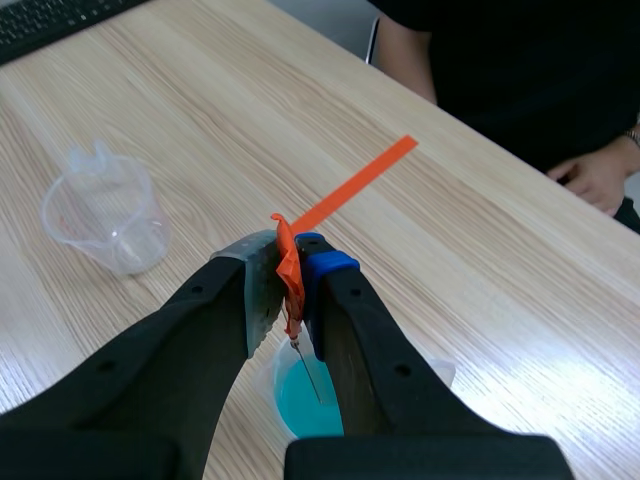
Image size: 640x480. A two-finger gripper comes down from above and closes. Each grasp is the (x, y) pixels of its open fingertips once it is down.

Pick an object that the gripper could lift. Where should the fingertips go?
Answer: [[124, 198], [152, 172]]

